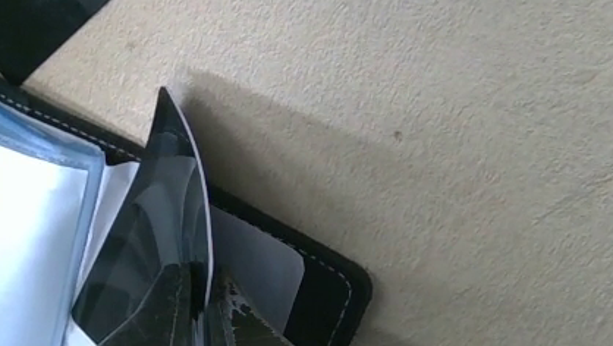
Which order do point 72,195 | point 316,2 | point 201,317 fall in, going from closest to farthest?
point 201,317, point 316,2, point 72,195

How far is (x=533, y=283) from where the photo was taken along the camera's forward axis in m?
0.135

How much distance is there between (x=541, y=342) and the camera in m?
0.138

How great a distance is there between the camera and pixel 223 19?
143 mm

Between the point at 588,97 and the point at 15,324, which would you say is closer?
the point at 588,97

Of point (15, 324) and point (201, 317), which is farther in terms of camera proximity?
point (15, 324)

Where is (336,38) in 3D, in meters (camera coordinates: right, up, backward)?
(0.006, 0.028, -0.136)

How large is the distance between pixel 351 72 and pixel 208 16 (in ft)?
0.117

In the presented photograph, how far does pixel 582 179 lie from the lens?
0.127 meters

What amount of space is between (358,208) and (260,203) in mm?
24

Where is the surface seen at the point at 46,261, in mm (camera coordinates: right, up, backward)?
(-73, -25, -169)

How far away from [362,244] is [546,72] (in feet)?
0.168

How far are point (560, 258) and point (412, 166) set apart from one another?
0.033 metres

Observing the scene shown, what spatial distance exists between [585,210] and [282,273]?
0.065m

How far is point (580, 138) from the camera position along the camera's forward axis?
0.411 feet

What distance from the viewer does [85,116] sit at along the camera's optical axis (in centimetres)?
16.4

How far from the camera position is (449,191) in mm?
136

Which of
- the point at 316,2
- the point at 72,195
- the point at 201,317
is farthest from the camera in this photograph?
the point at 72,195

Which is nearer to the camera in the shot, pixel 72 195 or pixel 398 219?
pixel 398 219

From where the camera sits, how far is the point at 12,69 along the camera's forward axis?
16.7 centimetres

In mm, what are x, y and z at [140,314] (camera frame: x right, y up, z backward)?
(-28, -24, -104)

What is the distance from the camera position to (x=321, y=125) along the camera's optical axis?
142 millimetres
